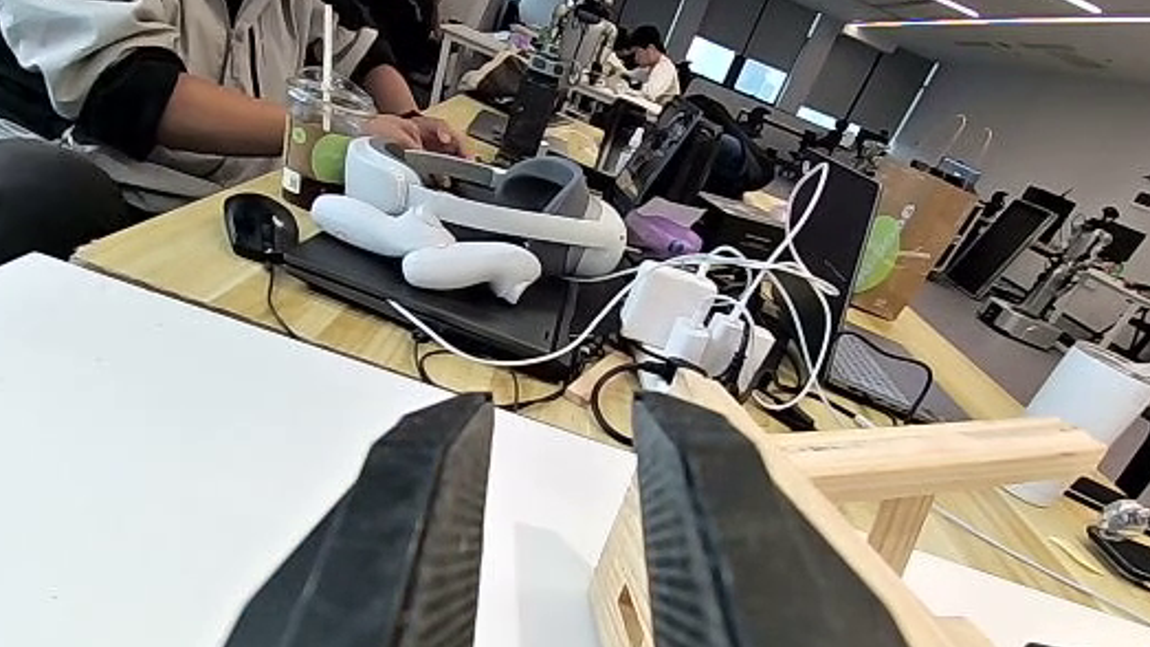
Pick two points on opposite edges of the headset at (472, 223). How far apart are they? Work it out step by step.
Actual size ≈ 32.3 cm
Opposite edges: (313, 206), (625, 240)
Size in pixels = √((625 - 313)² + (240 - 206)²) = 314 px
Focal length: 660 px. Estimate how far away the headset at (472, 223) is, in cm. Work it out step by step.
Distance = focal length × actual size / size in pixels = 660 × 32.3 / 314 = 67.9 cm
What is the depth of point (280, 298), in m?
0.576
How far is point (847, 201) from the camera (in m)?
0.775
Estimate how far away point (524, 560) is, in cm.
39.5
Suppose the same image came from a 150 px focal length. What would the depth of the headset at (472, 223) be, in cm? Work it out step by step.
Distance = focal length × actual size / size in pixels = 150 × 32.3 / 314 = 15.4 cm
